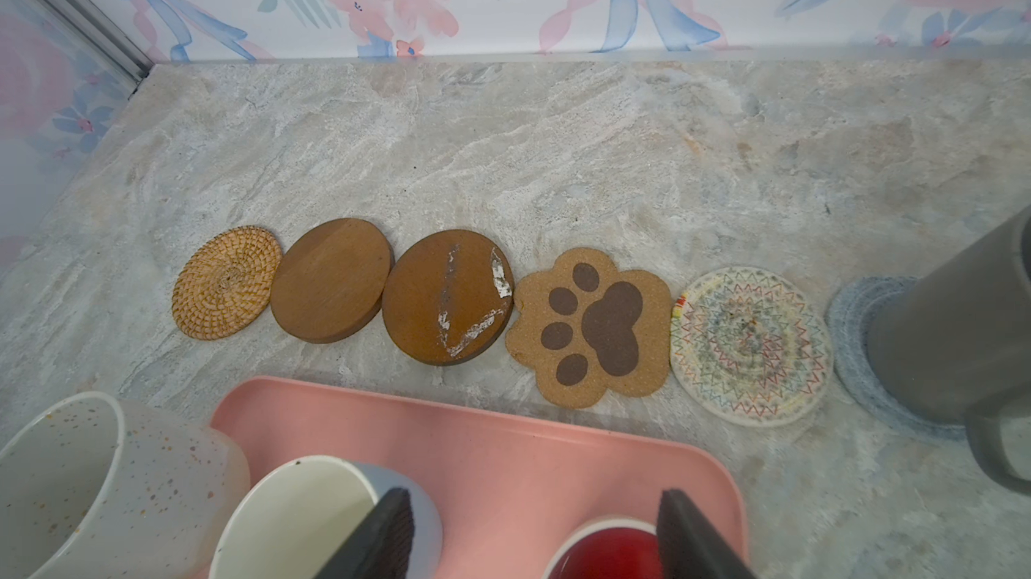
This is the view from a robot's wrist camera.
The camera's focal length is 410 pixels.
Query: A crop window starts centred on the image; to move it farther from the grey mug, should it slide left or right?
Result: left
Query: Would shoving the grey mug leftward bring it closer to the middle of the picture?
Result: yes
